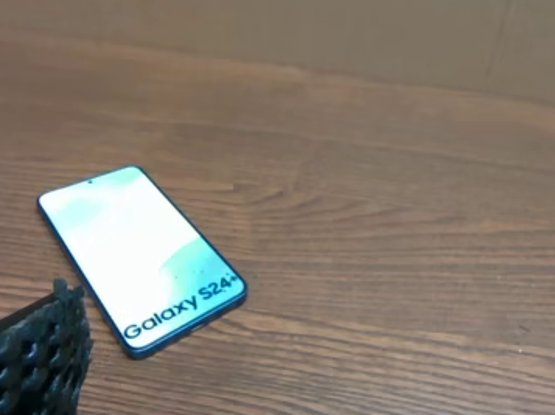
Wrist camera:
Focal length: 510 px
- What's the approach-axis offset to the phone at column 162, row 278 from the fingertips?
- about 16.3cm
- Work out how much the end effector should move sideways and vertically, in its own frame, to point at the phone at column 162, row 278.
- 10.2cm to the left / 13.5cm down
